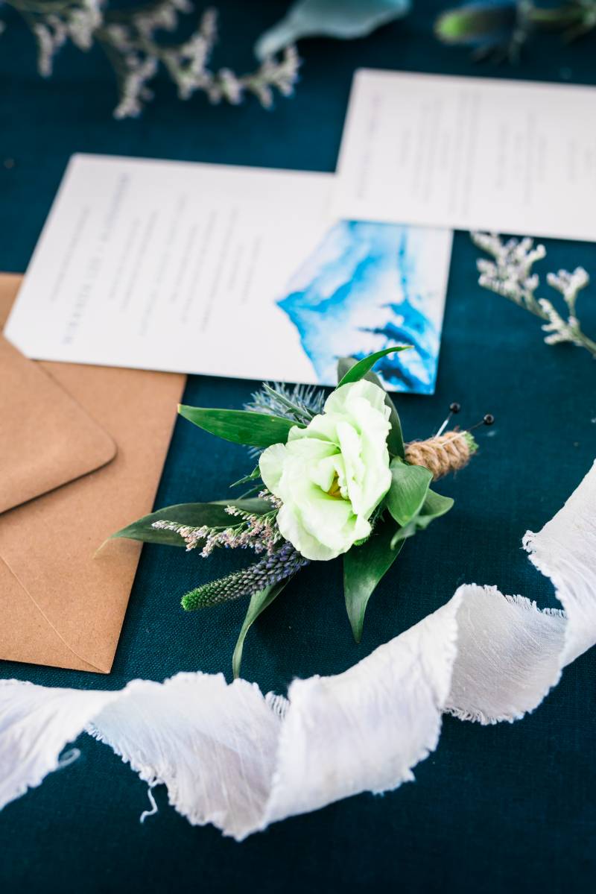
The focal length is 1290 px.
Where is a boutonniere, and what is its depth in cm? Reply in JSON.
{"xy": [314, 490], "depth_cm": 45.7}
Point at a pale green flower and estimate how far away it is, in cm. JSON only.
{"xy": [332, 473], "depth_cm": 45.6}
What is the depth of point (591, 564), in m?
0.466
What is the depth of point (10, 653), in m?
0.512
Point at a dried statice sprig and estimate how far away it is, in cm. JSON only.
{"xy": [232, 534], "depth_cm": 47.3}
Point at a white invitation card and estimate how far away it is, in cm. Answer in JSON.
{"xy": [227, 276], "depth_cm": 60.1}
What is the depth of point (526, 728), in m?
0.485
